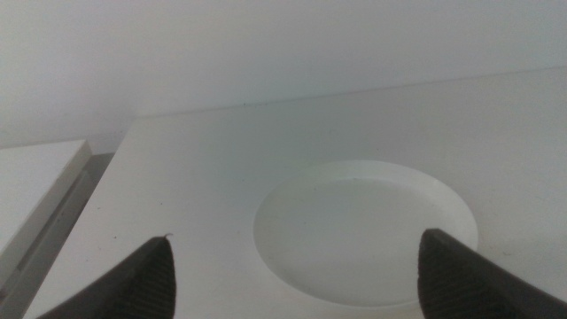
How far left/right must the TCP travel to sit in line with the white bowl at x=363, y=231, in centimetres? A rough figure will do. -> right: 7
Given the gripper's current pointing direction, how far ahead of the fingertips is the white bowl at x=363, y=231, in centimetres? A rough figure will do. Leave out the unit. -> 20
